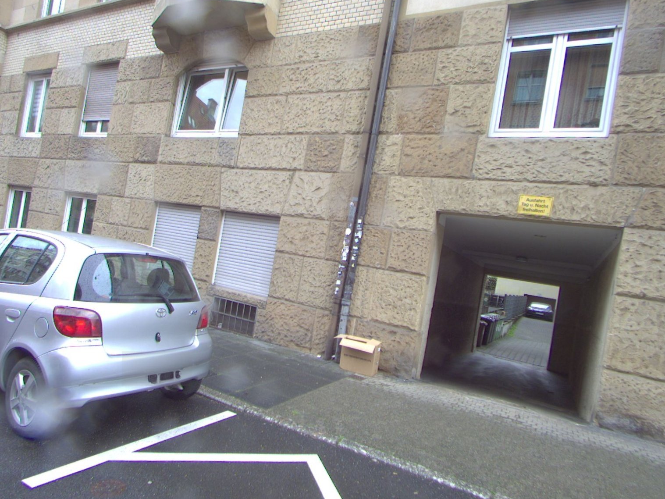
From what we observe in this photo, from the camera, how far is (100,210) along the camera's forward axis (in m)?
9.84

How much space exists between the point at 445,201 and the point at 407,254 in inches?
35.2

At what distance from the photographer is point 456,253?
10.6m

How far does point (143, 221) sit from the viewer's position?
29.8 ft

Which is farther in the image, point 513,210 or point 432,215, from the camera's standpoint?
point 432,215

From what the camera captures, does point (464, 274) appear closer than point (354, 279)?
No

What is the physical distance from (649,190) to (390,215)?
10.1ft

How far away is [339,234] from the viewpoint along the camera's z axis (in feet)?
22.9

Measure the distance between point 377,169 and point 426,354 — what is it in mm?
2864

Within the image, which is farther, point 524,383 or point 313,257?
point 524,383

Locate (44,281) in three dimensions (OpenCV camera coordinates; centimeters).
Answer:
(-263, 28, 379)

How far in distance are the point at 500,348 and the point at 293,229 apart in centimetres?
1222

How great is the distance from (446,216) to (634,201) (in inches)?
90.9

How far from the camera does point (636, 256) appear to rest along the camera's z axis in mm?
5243

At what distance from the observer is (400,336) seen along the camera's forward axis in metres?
6.33

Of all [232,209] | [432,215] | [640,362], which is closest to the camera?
[640,362]

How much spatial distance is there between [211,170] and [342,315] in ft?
12.9

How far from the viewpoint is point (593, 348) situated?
6872mm

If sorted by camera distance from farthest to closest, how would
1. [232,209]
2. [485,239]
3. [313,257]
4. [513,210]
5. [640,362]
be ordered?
[485,239]
[232,209]
[313,257]
[513,210]
[640,362]

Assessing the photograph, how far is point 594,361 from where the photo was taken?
651 centimetres

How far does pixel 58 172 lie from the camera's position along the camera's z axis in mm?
10793

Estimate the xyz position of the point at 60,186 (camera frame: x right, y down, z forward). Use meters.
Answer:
(-6.94, -1.55, 10.65)

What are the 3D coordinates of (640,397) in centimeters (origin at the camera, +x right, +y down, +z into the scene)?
(346, 161, 508)
